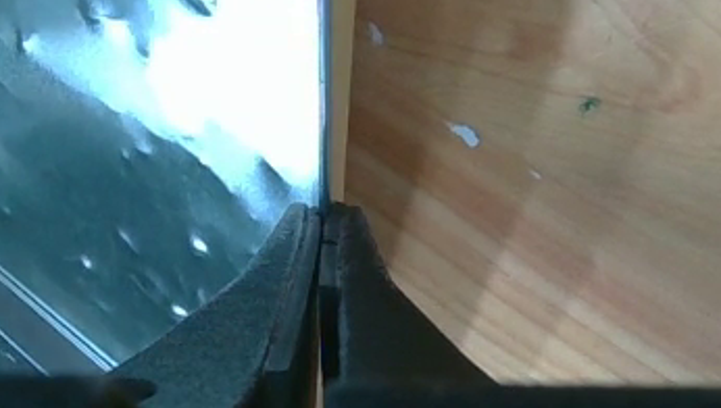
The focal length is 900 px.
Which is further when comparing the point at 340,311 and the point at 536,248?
the point at 536,248

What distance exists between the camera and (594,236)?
16.8cm

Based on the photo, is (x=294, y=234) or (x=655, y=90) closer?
(x=294, y=234)

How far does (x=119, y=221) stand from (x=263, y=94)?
0.065m

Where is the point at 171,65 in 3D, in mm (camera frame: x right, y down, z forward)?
(-37, -27, 175)

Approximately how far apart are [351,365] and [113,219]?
14.0 centimetres

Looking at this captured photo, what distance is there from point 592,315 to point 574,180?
1.09 inches

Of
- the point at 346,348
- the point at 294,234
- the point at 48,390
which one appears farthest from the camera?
the point at 294,234

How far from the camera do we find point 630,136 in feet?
0.515

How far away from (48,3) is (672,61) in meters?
0.127

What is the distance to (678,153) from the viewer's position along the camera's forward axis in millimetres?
154

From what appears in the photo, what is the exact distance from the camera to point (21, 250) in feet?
0.807

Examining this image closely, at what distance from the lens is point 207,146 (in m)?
0.180

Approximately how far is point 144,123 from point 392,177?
5.3cm

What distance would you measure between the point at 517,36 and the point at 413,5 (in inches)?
0.85

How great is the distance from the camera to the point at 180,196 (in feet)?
0.630

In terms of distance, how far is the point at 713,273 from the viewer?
0.159 meters

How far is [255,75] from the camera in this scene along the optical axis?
163mm

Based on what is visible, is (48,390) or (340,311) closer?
(48,390)

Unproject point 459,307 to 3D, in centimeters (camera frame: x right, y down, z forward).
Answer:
(2.1, 2.1, 19.0)

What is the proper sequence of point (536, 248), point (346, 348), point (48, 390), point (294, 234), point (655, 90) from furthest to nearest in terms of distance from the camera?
point (536, 248)
point (655, 90)
point (294, 234)
point (346, 348)
point (48, 390)

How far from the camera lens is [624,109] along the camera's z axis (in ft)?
0.511

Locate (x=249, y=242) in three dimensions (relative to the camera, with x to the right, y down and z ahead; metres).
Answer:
(-0.023, 0.008, 0.185)
